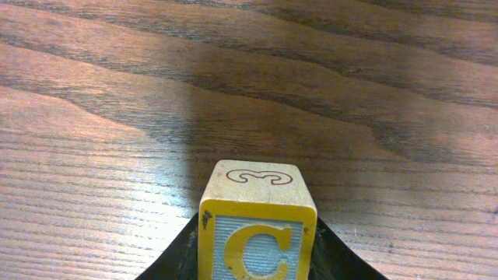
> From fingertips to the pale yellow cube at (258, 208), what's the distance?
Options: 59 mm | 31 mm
31 mm
